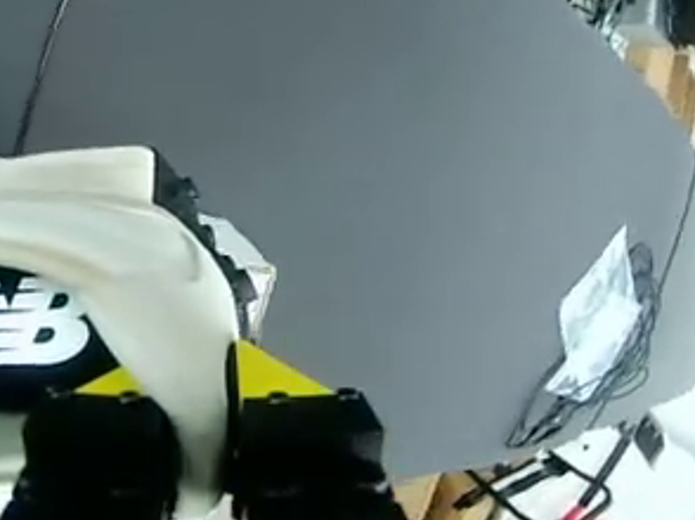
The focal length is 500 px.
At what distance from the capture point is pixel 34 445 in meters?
0.068

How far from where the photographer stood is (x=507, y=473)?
5.966 ft

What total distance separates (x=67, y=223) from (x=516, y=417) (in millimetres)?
846

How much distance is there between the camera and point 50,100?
300mm

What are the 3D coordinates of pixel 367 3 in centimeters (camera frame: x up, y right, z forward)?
(22.1, 2.8, 40.1)

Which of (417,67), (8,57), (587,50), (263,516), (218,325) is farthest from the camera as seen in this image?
(587,50)

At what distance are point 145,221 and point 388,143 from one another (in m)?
0.379

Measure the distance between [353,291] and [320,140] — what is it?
159mm

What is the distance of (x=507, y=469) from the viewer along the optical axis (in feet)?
6.030

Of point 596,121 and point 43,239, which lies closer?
point 43,239

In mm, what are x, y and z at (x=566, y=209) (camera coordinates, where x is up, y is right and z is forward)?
(56, 314, 657)

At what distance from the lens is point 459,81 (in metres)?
0.483

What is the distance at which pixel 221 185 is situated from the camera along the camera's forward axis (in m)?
0.392

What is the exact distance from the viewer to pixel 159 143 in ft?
1.163

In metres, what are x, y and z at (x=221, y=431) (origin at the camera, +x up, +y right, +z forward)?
(-0.035, -0.023, 0.095)

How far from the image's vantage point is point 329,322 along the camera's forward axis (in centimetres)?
50.3

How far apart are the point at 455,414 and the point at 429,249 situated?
0.292m

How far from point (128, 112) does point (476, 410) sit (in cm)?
63.1

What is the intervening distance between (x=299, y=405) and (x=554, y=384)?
855mm

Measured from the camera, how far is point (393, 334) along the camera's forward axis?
557 millimetres

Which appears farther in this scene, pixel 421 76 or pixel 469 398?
pixel 469 398

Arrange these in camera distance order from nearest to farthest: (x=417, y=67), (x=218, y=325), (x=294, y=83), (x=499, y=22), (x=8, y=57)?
(x=218, y=325) < (x=8, y=57) < (x=294, y=83) < (x=417, y=67) < (x=499, y=22)

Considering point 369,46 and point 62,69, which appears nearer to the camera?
point 62,69
